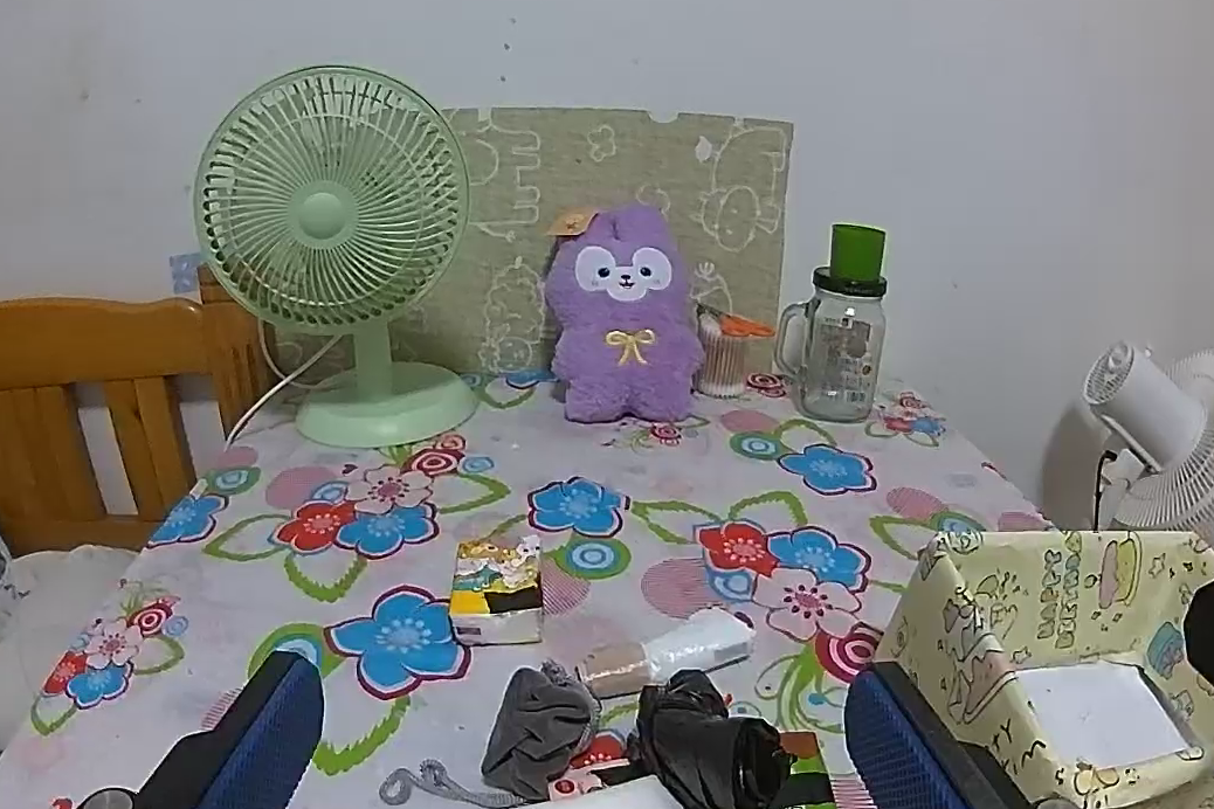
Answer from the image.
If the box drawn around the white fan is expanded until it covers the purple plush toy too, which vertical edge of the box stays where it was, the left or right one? right
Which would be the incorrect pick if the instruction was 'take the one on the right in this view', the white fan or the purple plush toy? the purple plush toy
